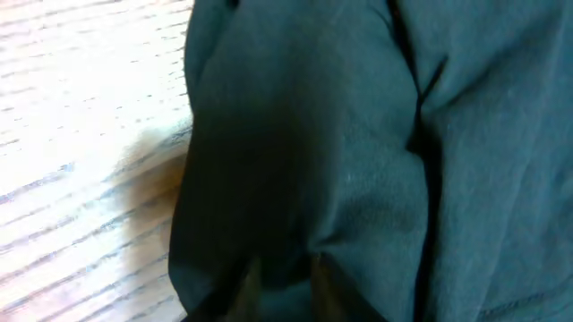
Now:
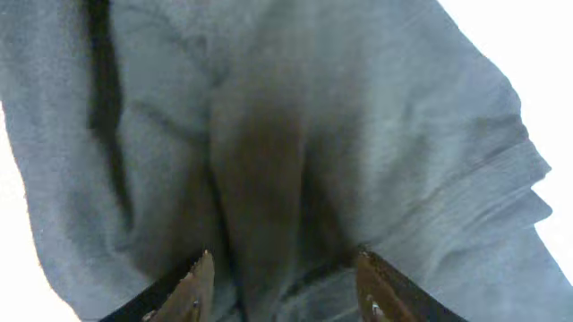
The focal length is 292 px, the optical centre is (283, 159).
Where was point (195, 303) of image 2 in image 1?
on the gripper
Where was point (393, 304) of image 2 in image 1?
on the gripper
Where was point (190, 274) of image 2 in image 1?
on the gripper
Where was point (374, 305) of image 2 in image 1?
on the gripper
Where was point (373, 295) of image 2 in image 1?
on the gripper
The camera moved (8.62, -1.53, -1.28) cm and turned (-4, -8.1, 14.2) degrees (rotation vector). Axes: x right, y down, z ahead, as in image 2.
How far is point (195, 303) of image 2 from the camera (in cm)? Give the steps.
Match in image 1: it moves with the camera, so can't triangulate
Depth ≈ 8.0 cm
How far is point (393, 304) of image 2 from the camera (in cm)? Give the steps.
Match in image 1: it moves with the camera, so can't triangulate
Depth ≈ 6.6 cm
